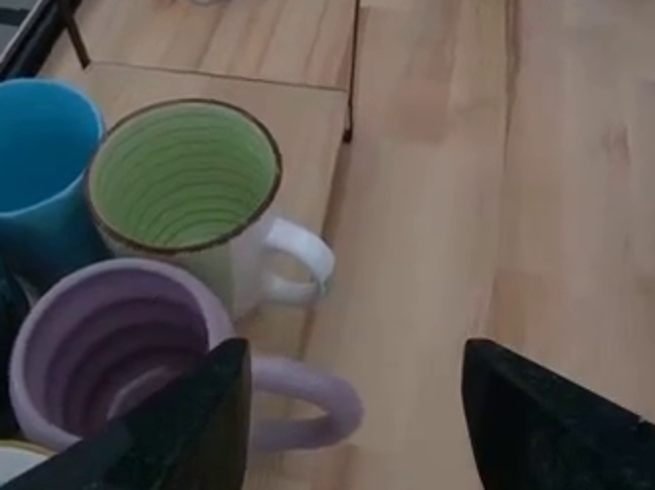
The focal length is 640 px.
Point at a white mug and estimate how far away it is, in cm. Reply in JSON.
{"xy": [183, 178], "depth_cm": 32.2}
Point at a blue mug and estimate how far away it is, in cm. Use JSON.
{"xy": [8, 147], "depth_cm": 33.8}
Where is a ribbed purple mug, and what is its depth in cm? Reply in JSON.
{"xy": [131, 319], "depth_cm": 27.9}
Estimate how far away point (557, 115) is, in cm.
51.1
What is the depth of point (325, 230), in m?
0.452
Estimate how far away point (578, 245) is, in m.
0.445
